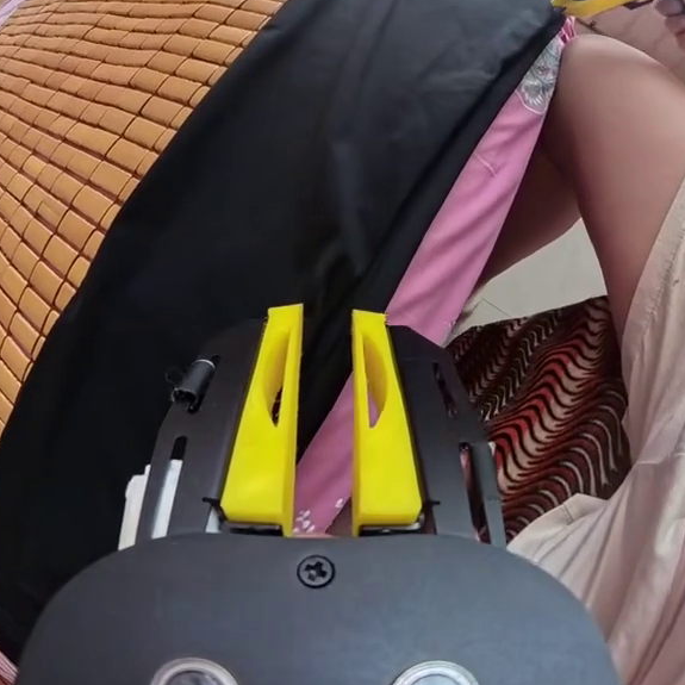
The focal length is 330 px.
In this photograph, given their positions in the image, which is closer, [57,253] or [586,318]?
[57,253]

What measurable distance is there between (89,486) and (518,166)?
466 mm

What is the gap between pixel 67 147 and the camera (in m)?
0.230

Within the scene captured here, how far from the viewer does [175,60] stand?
0.754 feet

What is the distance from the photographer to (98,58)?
235 millimetres

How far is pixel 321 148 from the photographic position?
8.53 inches

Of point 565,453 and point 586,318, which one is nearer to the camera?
point 565,453

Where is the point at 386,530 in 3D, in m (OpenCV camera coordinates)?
(0.010, 0.040, 0.065)

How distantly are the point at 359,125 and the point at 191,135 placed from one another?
0.426 ft

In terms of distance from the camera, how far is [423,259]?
0.232 metres

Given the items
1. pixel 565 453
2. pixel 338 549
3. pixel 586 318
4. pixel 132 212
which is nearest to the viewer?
pixel 338 549

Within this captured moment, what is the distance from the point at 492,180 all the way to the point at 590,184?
133 mm

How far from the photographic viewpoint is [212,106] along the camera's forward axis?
0.209m

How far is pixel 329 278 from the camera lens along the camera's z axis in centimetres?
21.7

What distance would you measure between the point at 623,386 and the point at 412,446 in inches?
11.69

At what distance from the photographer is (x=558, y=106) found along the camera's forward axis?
0.281m

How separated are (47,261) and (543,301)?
107.1 cm

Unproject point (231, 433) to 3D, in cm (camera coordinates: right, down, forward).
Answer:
(-2.6, 2.2, 7.6)

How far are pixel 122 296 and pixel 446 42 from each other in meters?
0.359

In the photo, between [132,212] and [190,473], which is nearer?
[190,473]

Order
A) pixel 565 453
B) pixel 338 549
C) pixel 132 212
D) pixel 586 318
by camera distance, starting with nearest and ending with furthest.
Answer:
pixel 338 549
pixel 132 212
pixel 565 453
pixel 586 318

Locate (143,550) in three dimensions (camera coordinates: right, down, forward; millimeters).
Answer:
(-35, 39, 48)

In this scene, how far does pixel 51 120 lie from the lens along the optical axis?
0.234 m
